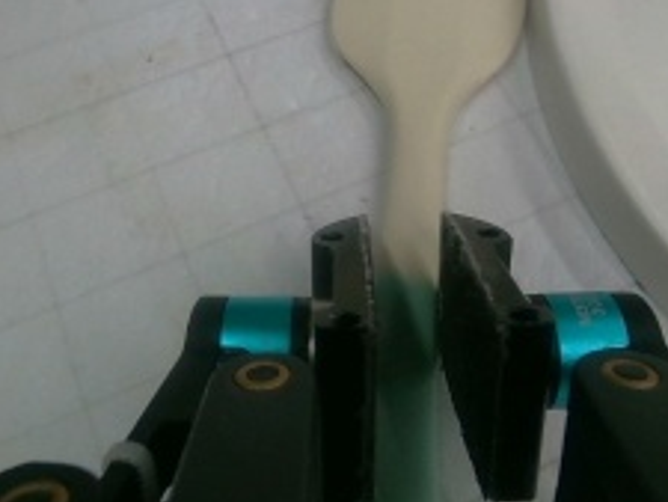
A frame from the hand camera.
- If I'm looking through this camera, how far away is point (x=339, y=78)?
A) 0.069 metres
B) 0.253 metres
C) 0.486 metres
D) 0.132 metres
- D
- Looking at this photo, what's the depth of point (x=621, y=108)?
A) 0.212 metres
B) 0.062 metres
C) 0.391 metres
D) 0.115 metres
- D
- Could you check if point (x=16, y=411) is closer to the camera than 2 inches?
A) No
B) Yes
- A
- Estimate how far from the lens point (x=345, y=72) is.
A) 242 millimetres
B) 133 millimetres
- B
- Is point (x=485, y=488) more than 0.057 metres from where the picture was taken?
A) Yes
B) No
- A
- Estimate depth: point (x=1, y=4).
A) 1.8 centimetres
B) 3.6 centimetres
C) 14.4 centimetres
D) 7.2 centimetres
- C
